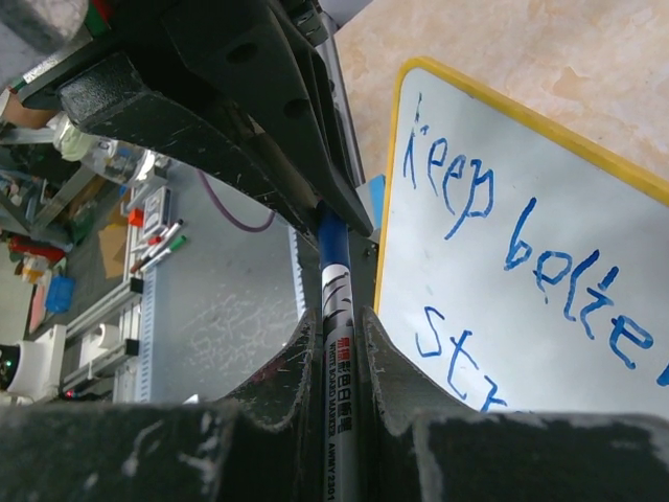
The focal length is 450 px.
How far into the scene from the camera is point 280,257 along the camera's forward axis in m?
0.620

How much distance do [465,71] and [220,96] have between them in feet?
1.463

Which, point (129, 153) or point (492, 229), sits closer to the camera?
point (492, 229)

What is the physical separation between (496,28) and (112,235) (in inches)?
89.85

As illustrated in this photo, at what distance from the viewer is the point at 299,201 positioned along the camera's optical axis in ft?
0.563

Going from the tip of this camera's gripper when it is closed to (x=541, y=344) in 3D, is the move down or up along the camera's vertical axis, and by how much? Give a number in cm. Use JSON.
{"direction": "down", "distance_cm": 2.7}

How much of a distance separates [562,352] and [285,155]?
167 mm

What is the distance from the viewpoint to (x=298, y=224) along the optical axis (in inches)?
6.98

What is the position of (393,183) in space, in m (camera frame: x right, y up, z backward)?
(0.042, 0.047, -0.318)

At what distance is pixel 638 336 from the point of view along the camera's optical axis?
17.7cm

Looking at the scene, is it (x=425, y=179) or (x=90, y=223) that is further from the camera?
(x=90, y=223)

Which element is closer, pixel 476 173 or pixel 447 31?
pixel 476 173

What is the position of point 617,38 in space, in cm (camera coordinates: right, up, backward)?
(25.9, 19.5, -39.8)

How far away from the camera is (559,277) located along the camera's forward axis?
0.206m

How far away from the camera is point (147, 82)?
0.105 m

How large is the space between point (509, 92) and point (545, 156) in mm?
304

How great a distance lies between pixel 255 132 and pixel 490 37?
45.0 cm

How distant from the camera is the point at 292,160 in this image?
153mm

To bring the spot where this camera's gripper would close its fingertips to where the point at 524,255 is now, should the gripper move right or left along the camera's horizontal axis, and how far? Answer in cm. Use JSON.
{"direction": "right", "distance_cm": 9.2}

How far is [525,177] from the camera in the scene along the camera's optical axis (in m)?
0.208

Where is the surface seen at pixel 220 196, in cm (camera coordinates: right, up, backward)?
(-19.3, 9.3, -78.0)

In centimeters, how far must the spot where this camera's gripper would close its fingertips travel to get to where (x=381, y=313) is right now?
26.0

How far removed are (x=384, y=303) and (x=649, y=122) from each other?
268 millimetres

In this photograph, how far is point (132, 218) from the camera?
92.6 cm

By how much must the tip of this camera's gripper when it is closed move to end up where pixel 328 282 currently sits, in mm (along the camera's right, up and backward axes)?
(-6, 11, -8)

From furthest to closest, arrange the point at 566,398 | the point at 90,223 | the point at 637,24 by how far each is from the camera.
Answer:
the point at 90,223, the point at 637,24, the point at 566,398

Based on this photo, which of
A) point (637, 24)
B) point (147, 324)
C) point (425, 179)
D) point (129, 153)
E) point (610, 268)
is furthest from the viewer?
point (129, 153)
